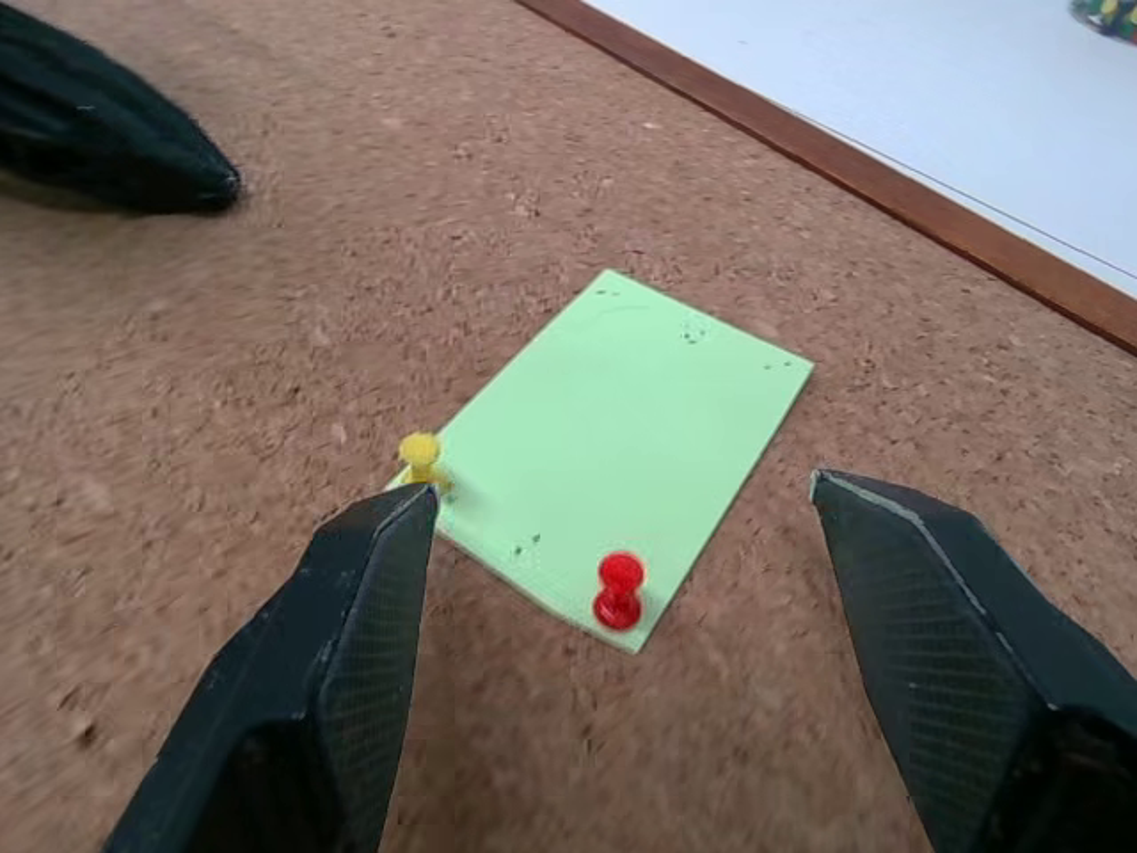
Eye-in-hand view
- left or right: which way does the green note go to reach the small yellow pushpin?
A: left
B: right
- A: left
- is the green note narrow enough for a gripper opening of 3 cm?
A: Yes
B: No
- B: No
